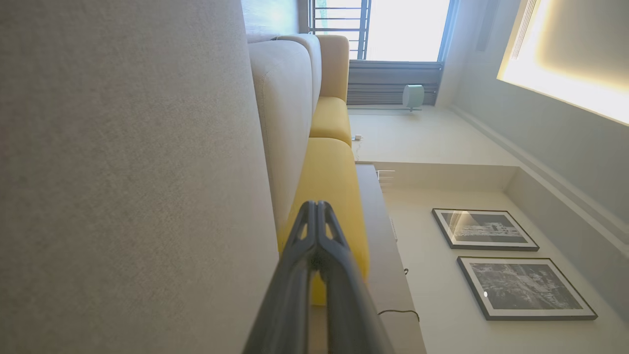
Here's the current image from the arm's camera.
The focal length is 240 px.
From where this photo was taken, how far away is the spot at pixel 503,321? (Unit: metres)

1.119

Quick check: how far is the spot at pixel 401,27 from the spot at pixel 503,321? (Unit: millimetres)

3252

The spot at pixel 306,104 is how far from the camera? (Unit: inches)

48.1

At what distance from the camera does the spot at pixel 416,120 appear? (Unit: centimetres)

287.6

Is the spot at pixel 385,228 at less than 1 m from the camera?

No.

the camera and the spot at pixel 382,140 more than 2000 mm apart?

Yes.

